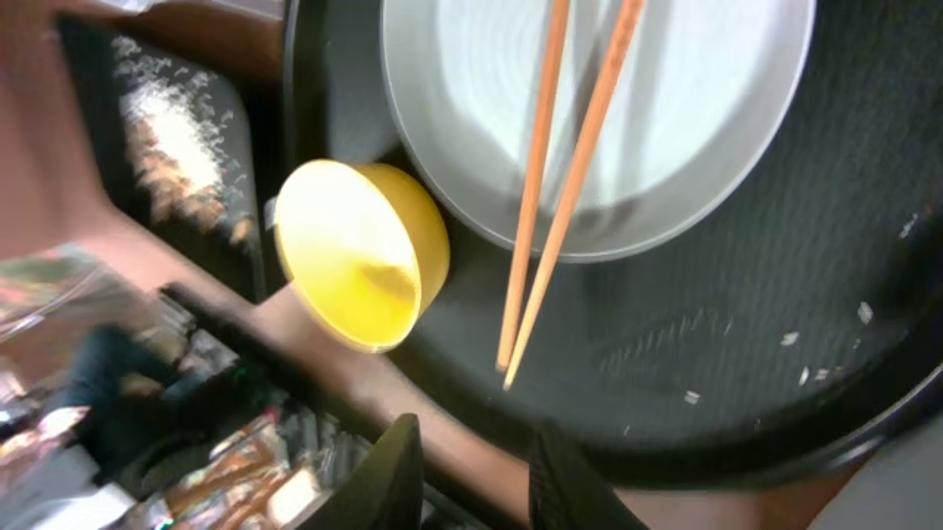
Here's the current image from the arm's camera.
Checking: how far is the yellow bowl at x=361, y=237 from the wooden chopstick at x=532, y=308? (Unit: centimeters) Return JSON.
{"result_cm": 15.0}

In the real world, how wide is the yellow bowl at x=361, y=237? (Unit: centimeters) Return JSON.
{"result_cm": 11.5}

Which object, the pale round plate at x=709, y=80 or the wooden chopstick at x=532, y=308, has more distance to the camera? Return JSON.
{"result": "wooden chopstick"}

